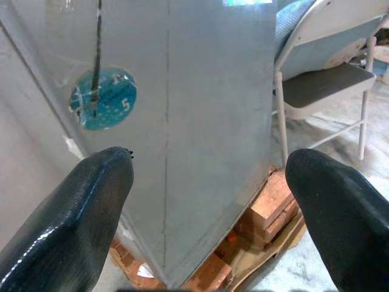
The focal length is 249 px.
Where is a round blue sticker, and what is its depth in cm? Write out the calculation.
Location: (102, 98)
Edge pixels: (79, 122), (128, 73)
Size in the image = √((128 − 79)² + (122 − 73)²) = 69 px
True size ≈ 7.6 cm
Distance = focal length × true size ÷ size in the image = 249 × 7.6 ÷ 69 = 27.4 cm
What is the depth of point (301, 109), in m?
0.767
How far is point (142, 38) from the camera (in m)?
0.282
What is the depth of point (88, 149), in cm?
28.0
